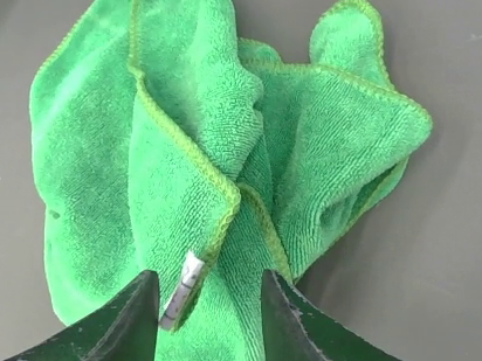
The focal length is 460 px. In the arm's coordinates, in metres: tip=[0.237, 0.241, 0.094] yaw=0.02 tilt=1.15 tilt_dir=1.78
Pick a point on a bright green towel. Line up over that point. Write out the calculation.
Bright green towel: at (183, 141)
Where the gripper would land: (240, 289)
Error right in the image: about -0.014 m
Error up in the image: about 0.053 m
Image right, in the arm's axes = (cos(yaw), sin(yaw)) = (cos(0.02), sin(0.02)) = (1.000, 0.020)
Image up, in the arm's axes = (-sin(yaw), cos(yaw)) = (-0.020, 1.000)
Move = error right * image right + error up * image up = -0.014 * (1.000, 0.020) + 0.053 * (-0.020, 1.000) = (-0.015, 0.053) m
Goal = tip + move = (0.237, 0.241) + (-0.015, 0.053) = (0.222, 0.294) m
Length of the move = sqrt((-0.015)^2 + 0.053^2) = 0.055 m
Lined up before the move (within 0.02 m)? 0.055 >= 0.02, so no
